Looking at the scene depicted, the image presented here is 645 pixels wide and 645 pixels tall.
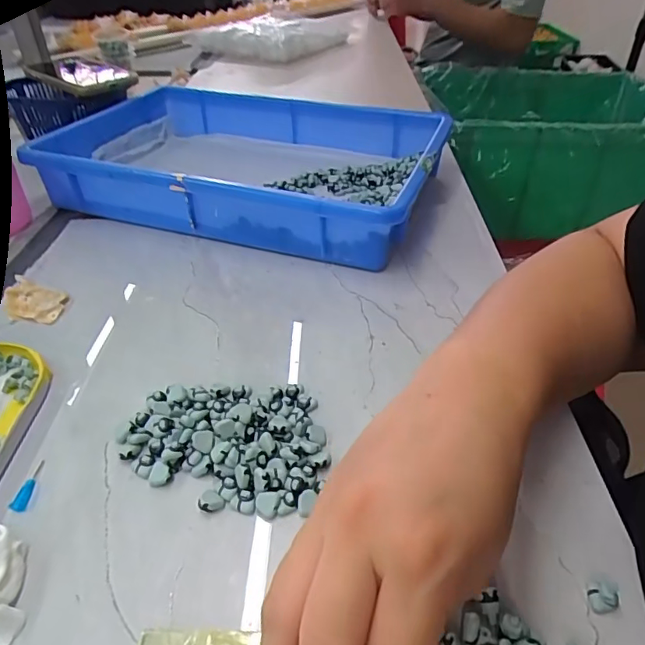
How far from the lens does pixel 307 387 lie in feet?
1.04

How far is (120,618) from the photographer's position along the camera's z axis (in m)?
0.22

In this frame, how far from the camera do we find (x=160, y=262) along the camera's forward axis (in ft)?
1.43

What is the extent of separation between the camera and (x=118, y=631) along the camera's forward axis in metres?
0.21

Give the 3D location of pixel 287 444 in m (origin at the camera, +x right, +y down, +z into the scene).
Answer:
(-0.019, 0.066, 0.279)

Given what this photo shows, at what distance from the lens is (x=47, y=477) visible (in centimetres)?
27.1

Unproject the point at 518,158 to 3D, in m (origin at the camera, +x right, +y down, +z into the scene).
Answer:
(0.354, -0.296, 0.923)

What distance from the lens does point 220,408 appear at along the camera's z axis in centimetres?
29.4

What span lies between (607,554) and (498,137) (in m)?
0.83

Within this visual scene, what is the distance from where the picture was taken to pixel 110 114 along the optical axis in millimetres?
557

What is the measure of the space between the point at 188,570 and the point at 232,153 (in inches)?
20.35

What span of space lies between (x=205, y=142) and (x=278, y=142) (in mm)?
97

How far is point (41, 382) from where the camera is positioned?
315mm

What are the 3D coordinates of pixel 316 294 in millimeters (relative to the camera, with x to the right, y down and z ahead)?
(-5, -22, 400)

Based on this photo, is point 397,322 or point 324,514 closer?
point 324,514

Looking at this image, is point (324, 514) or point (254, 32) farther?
point (254, 32)

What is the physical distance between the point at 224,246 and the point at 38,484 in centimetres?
24.9

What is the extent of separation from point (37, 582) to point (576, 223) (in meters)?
1.04

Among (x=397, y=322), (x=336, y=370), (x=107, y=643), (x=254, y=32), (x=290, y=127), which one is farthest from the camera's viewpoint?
(x=254, y=32)

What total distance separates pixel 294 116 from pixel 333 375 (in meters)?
0.38

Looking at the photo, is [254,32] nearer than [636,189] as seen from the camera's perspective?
No

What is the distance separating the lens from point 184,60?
1.05m

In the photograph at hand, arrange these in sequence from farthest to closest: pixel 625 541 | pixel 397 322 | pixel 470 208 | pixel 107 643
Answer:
pixel 470 208 > pixel 397 322 > pixel 625 541 > pixel 107 643
